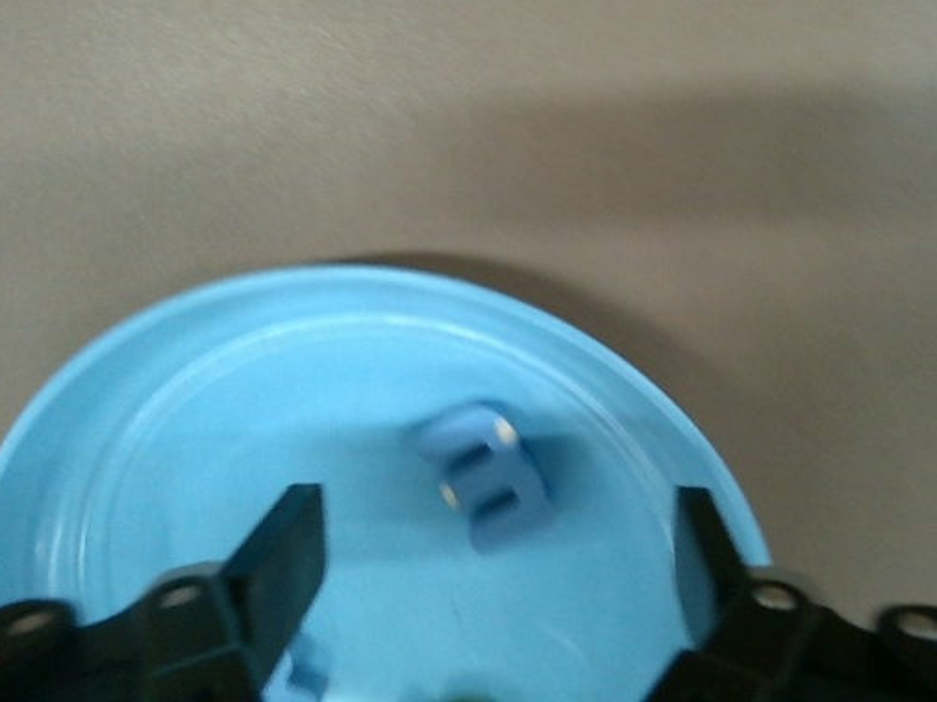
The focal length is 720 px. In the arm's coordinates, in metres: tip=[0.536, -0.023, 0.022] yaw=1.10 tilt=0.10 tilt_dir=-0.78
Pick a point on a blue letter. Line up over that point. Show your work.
Blue letter: at (482, 476)
Spot straight below the gripper: (503, 503)
Offset right in the image ~ -0.005 m
Offset up in the image ~ 0.008 m
Image right, in the arm's axes = (cos(yaw), sin(yaw)) = (cos(1.10), sin(1.10)) = (0.454, 0.891)
Image up, in the arm's axes = (-sin(yaw), cos(yaw)) = (-0.891, 0.454)
Move = offset right * image right + offset up * image up = -0.005 * (0.454, 0.891) + 0.008 * (-0.891, 0.454) = (-0.009, -0.001) m
New position = tip + move = (0.536, -0.023) + (-0.009, -0.001) = (0.527, -0.024) m
Distance to move = sqrt((-0.009)**2 + (-0.001)**2) = 0.009 m
Already lined up (within 0.02 m)? 0.009 < 0.02, so yes
